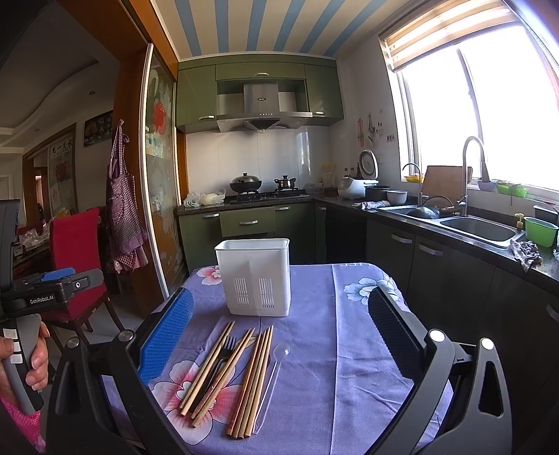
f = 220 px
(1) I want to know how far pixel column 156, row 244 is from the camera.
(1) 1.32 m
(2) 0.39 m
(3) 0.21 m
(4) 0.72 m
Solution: 1
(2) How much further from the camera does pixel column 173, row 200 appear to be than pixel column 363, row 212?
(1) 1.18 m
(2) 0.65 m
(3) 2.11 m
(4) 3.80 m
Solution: 2
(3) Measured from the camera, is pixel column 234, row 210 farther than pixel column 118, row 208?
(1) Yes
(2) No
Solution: 1
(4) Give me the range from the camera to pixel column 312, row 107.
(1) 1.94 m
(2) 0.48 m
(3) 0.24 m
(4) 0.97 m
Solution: 1
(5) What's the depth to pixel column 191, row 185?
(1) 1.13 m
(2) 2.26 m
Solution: 2
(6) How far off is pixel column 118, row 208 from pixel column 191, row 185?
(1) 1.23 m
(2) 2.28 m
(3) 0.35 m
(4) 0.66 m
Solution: 1
